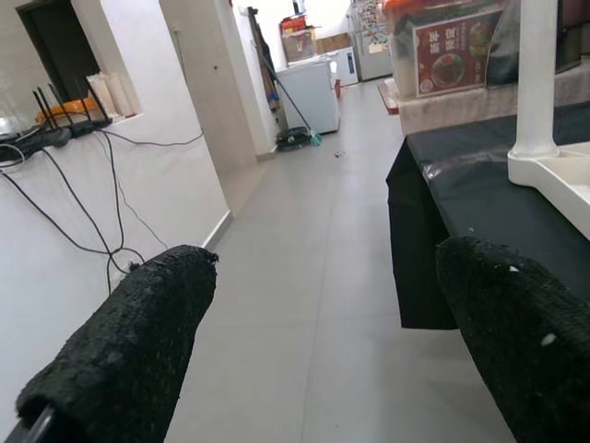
Operator: Based on this photo, what's the distance between the surface at (35, 227) and the surface at (539, 16) (mm)? A rough figure will do.
Robot: Around 1202 millimeters, point to point.
Operator: What's the length of the vector from the surface at (534, 38) to the surface at (505, 269) (mm)? A rough figure will do.
Robot: I'd say 448 millimeters.
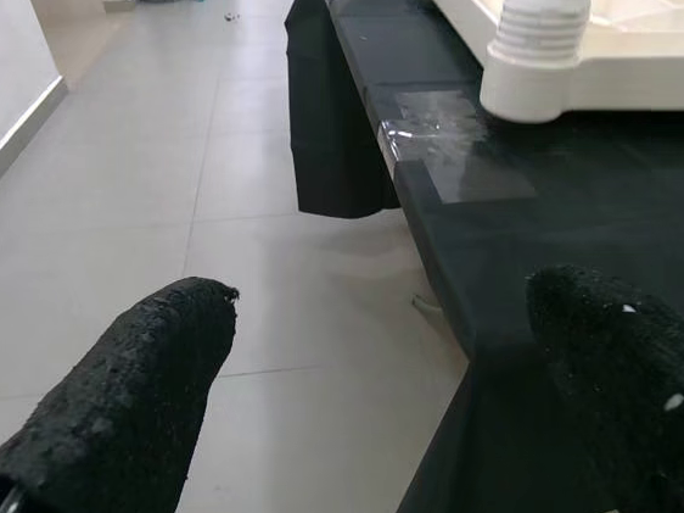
Operator: Based on this photo, what's the distance between the surface at (369, 88) and the surface at (474, 407) (mm)? A rough figure will do.
Robot: Around 255 millimeters, point to point.
Operator: What's the length of the vector from the surface at (584, 89) to the surface at (567, 159) (mm)? A rough figure will do.
Robot: I'd say 44 millimeters.
